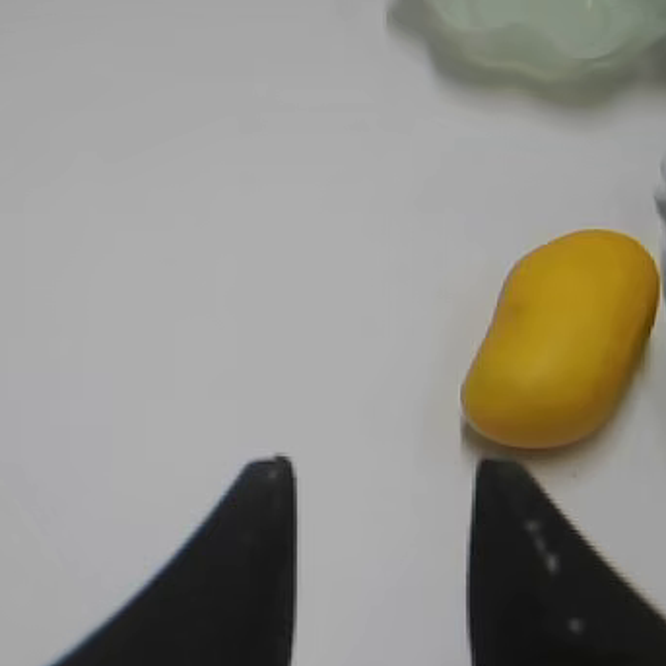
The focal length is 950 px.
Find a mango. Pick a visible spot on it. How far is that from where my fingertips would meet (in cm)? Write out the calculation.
Where the fingertips would meet: at (382, 553), depth: about 12.0 cm
Mango: at (548, 375), depth: about 37.5 cm
Ahead = object depth - fingertip depth = 37.5 - 12.0 = 25.5 cm
Right of the fingertips: about 7.1 cm
Down from the fingertips: about 0.6 cm
Straight-line distance = sqrt(ahead^2 + right^2 + down^2) = sqrt(25.5^2 + 7.1^2 + 0.6^2) = 26.5 cm
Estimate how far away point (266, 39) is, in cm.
58.1
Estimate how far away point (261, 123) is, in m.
0.530
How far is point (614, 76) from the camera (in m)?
0.578
